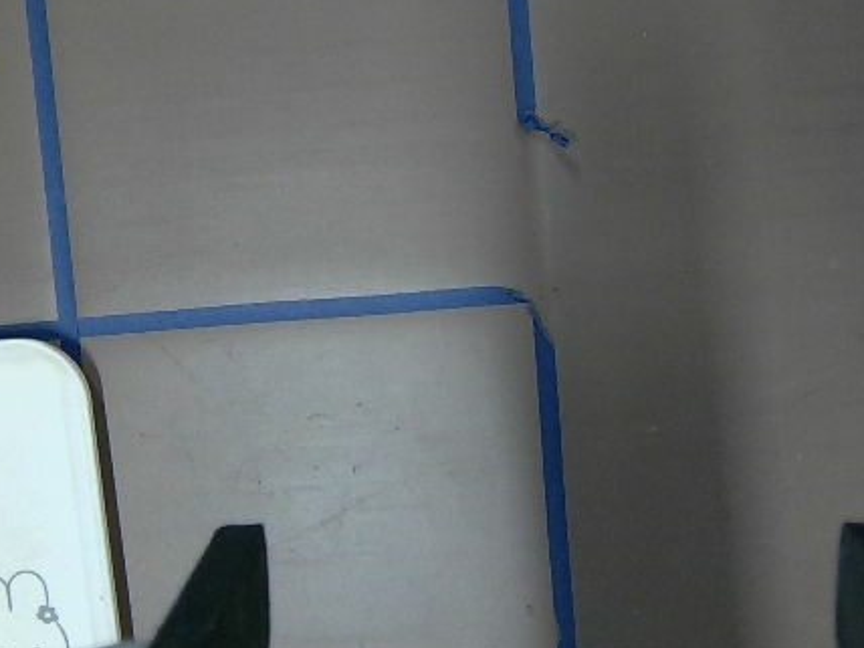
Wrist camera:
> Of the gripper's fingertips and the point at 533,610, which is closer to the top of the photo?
the gripper's fingertips
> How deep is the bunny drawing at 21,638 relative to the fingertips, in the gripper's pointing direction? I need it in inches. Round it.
12 in
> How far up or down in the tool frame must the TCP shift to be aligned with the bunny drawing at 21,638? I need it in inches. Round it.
8 in down
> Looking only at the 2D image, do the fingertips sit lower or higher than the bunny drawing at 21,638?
higher
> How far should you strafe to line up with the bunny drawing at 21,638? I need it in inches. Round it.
10 in left
